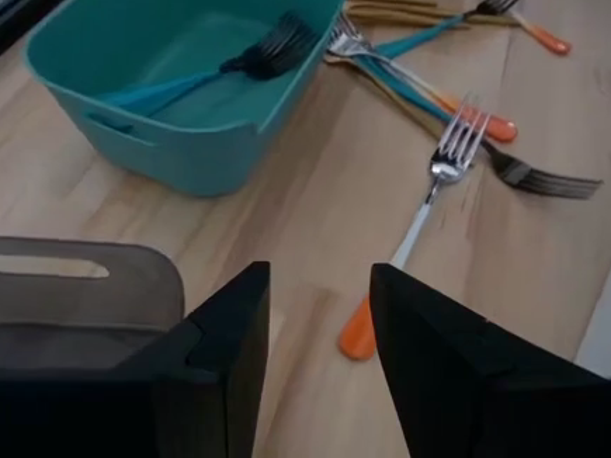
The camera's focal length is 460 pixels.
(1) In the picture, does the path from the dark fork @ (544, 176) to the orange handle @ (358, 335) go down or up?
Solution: down
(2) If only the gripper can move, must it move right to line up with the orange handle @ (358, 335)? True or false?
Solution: True
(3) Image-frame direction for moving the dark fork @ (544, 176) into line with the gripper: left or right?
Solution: left
